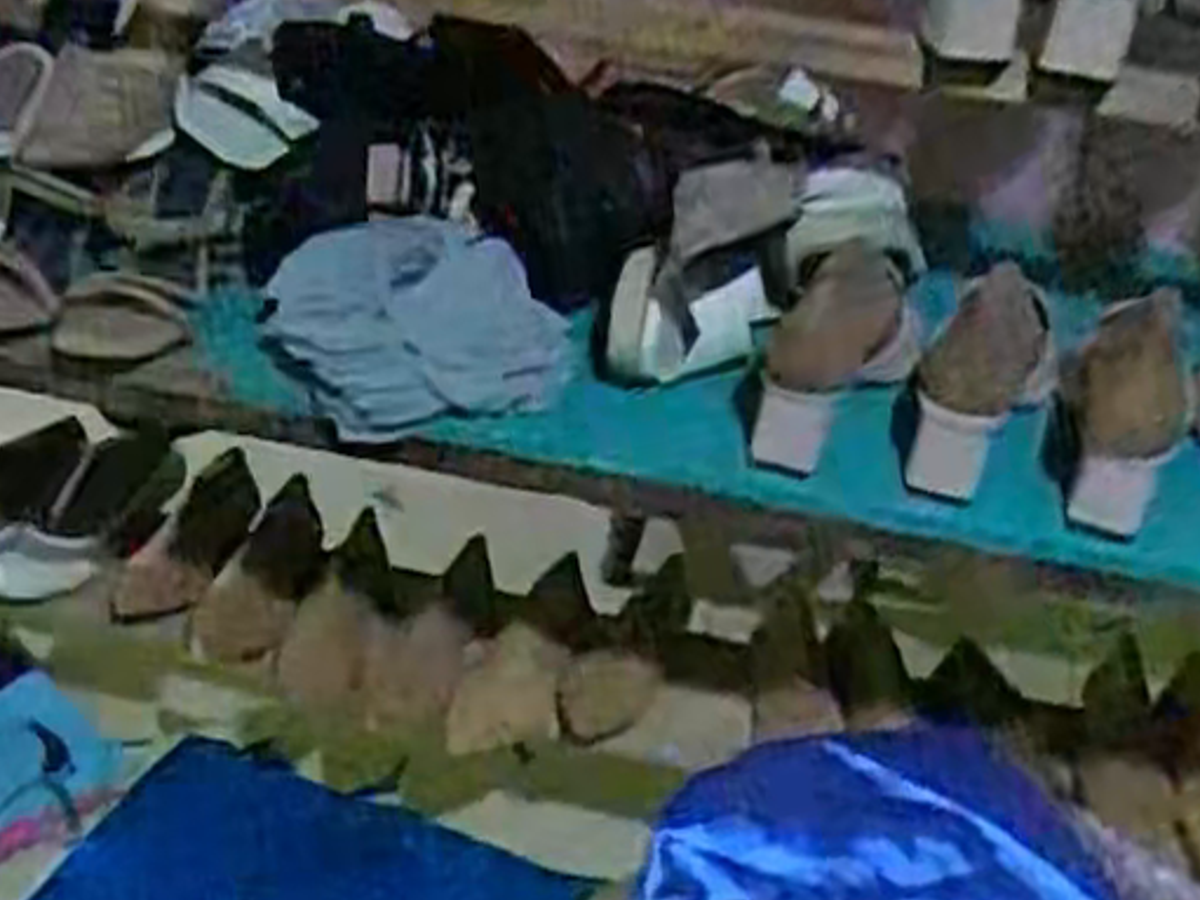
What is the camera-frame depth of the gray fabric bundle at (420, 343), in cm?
112.9
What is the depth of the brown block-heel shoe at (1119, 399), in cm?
105.9
